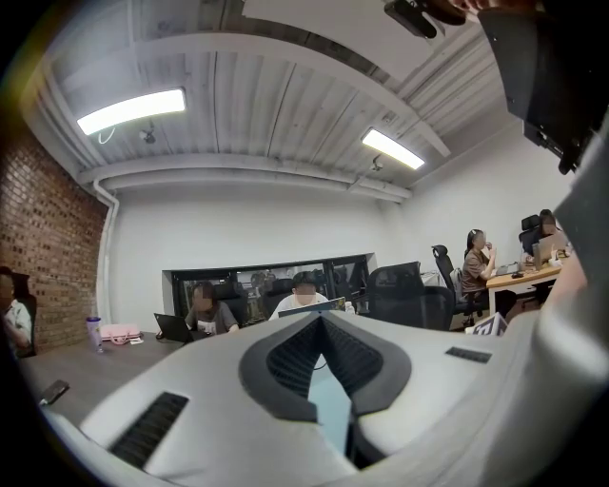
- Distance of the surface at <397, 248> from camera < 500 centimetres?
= yes
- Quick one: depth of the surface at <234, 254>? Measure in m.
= 1.647
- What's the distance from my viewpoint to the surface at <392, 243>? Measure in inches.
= 112.3
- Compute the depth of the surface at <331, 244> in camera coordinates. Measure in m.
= 2.219
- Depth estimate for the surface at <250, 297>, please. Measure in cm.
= 172.7
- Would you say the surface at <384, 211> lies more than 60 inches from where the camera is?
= yes
